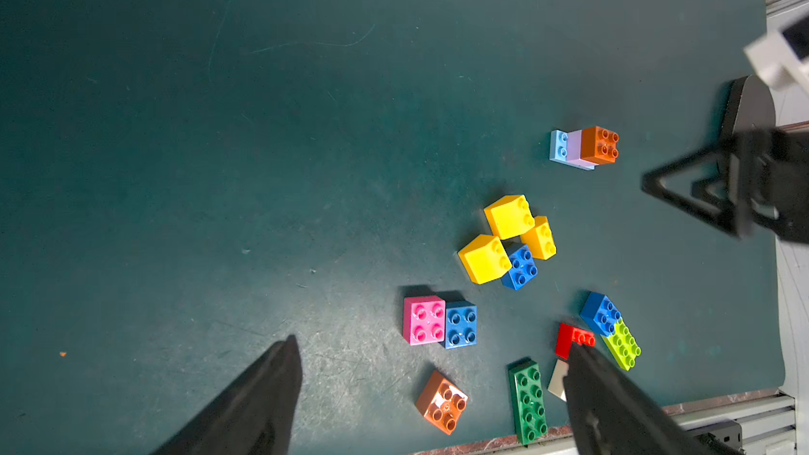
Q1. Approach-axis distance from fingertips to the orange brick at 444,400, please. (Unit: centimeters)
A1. Approx. 10.3 centimeters.

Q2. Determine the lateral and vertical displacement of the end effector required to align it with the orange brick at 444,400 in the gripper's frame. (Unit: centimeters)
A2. Right 0.8 centimeters and down 18.7 centimeters.

